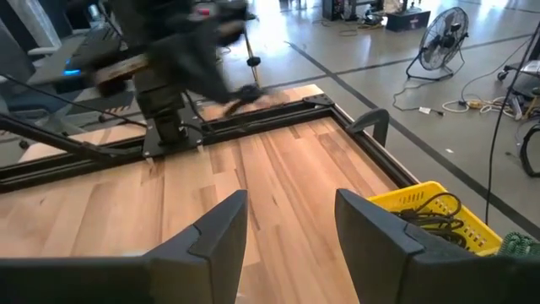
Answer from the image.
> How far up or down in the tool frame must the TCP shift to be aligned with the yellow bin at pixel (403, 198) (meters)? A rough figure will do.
0.13 meters down.
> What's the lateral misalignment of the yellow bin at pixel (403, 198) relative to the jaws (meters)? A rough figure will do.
0.18 meters to the right.
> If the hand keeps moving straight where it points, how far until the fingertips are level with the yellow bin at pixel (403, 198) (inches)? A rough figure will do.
9 inches.
